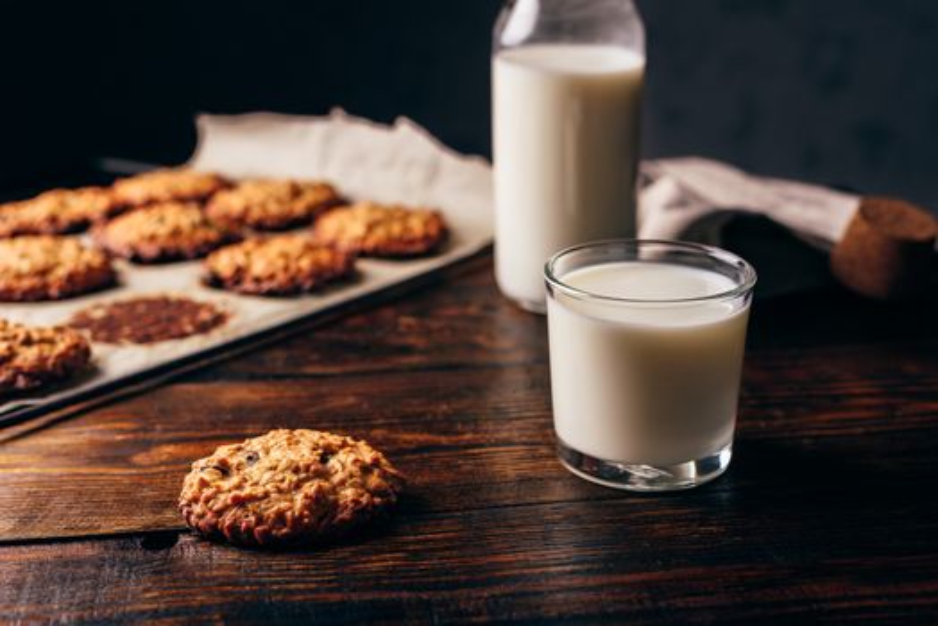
What width must the gripper clear to close on the glass of milk seen at column 647, row 360?
a: 7.2 cm b: 15.2 cm c: 32.5 cm
Answer: a
Along whichever side is longest, how long is the golden brown cookie seen at column 287, row 489?
a: 8.1 cm b: 3.8 cm c: 0.9 cm d: 1.8 cm
Answer: a
